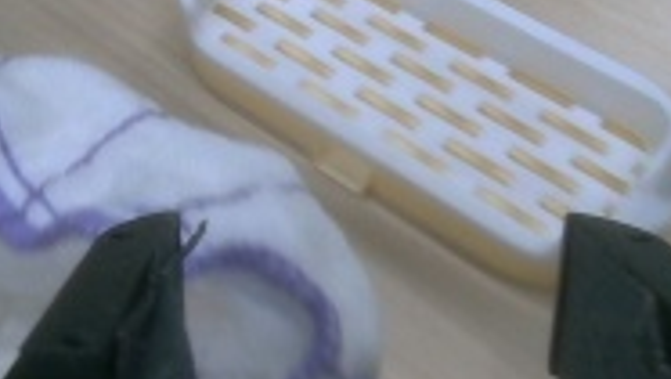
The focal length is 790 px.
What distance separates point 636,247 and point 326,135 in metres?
0.146

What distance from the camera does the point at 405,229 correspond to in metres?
0.226

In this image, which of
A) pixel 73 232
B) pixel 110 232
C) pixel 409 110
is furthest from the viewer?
pixel 409 110

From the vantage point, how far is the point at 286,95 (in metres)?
0.234

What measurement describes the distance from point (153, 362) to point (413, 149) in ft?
0.505

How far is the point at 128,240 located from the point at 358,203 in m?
0.142

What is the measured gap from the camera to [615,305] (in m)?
0.088

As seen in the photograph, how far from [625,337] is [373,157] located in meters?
0.141

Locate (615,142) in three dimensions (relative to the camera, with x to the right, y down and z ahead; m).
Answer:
(0.080, -0.013, 0.230)

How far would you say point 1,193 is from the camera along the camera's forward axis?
0.151 m

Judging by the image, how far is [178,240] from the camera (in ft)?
0.317

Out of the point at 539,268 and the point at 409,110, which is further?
the point at 409,110

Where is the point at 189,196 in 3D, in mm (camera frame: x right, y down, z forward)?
(-26, 1, 137)

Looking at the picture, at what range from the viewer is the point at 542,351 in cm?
20.7

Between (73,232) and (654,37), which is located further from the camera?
(654,37)

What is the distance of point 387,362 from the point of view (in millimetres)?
203

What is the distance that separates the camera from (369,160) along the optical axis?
0.224m

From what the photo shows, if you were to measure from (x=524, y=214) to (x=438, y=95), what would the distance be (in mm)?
47

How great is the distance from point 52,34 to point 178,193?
0.154 m

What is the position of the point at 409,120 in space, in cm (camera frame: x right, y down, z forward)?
(2.1, -2.0, 23.3)

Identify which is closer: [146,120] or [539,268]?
[146,120]

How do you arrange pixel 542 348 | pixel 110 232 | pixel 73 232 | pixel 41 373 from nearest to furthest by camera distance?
pixel 41 373, pixel 110 232, pixel 73 232, pixel 542 348

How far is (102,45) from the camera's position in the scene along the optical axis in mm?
264
